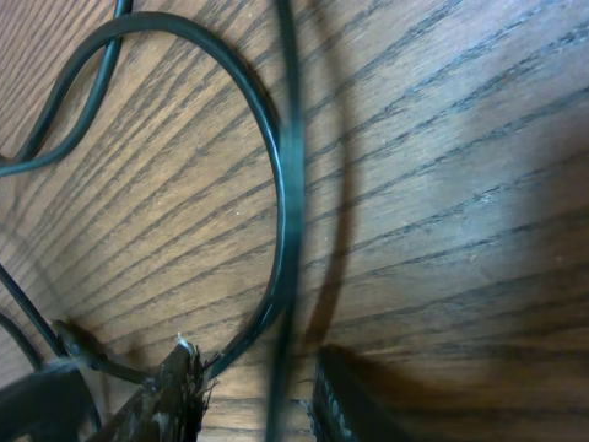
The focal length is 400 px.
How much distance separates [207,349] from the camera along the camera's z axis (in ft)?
0.399

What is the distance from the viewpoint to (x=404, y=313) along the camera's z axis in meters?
0.086

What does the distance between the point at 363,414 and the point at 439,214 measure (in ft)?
0.129

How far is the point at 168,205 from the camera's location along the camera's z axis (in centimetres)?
12.3

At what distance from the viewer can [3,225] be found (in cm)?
19.9

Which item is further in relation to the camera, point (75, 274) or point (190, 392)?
point (75, 274)

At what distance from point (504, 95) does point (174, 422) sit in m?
0.079

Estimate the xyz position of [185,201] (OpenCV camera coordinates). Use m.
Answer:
(-0.033, -0.006, 0.118)

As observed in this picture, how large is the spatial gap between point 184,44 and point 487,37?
0.078m

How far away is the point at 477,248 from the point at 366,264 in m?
0.023

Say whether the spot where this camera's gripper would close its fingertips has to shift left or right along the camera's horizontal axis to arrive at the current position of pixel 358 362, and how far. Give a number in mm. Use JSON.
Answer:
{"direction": "right", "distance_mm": 23}

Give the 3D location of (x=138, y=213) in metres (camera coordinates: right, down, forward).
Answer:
(-0.053, -0.003, 0.132)

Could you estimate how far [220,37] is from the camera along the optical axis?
10.3cm

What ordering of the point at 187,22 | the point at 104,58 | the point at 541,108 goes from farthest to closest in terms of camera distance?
the point at 104,58, the point at 187,22, the point at 541,108

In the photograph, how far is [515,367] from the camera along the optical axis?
7.6 cm

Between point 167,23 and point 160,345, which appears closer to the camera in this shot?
point 167,23

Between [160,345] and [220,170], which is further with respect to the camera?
[160,345]

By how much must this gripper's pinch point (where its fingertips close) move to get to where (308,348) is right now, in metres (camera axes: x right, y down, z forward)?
(0.011, -0.002, 0.006)

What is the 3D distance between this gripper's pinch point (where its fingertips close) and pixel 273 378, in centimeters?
1.7

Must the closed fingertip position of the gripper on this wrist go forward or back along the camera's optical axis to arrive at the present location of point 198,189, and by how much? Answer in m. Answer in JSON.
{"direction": "forward", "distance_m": 0.020}

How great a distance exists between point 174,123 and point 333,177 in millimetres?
55

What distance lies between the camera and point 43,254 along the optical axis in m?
0.176

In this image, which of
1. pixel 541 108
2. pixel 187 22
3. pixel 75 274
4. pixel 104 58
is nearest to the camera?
pixel 541 108

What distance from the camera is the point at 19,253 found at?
192 millimetres

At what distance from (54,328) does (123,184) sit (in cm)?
9.0

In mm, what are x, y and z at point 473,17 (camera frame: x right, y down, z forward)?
(31, -36, 72)

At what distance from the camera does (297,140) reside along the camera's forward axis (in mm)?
94
